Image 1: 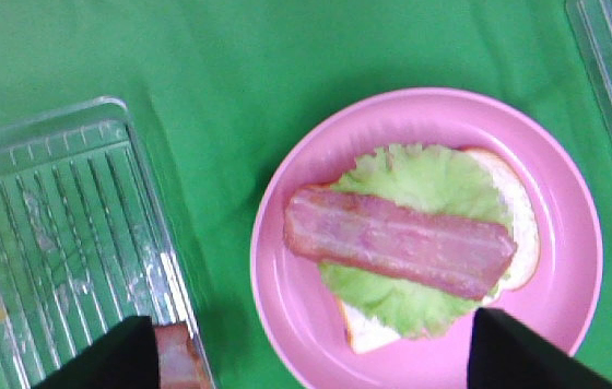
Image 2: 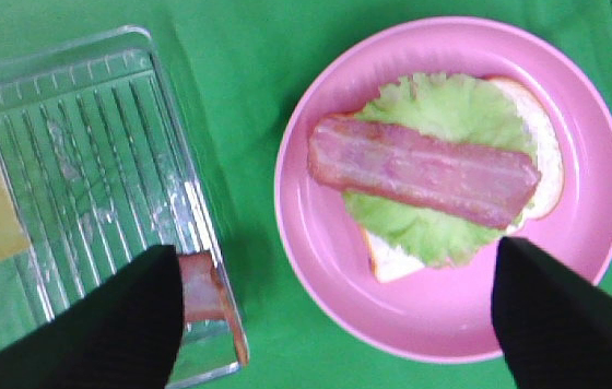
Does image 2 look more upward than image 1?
No
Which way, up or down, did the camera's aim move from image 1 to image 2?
Down
